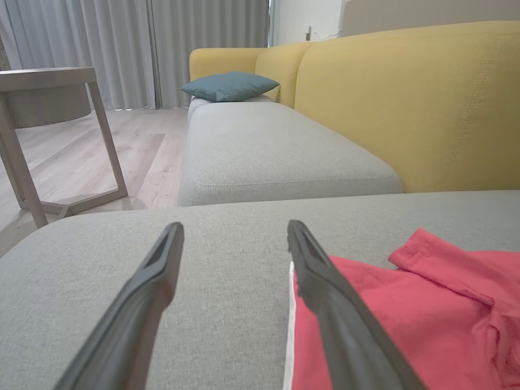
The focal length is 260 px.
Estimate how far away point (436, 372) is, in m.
0.162
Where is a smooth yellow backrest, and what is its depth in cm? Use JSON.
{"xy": [452, 96], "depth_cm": 56.4}
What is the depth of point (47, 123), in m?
0.819
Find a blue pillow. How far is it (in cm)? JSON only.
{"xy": [235, 85], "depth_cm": 161.2}
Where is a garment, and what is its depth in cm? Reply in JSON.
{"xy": [475, 310], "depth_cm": 18.8}
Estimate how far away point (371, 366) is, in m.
0.055
